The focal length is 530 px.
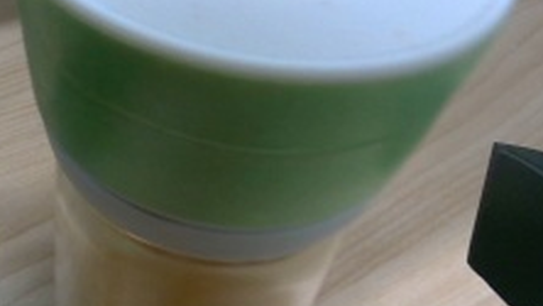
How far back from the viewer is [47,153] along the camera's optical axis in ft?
0.653

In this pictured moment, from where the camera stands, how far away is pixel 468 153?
10.12 inches

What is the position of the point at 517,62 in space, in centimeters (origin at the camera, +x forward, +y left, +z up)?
(31.3, -12.9, 4.9)

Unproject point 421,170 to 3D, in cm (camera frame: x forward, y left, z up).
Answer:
(24.2, -6.3, -0.7)

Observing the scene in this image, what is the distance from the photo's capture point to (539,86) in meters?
0.302

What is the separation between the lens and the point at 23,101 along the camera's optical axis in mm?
212

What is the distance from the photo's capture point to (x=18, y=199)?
182mm

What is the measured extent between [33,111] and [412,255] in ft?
0.532

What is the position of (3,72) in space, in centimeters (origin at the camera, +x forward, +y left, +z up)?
(22.0, 11.9, 3.6)

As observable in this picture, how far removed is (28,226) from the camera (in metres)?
0.176

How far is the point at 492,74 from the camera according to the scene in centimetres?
30.1

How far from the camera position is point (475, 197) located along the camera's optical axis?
240 millimetres

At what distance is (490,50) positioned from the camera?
0.315 m
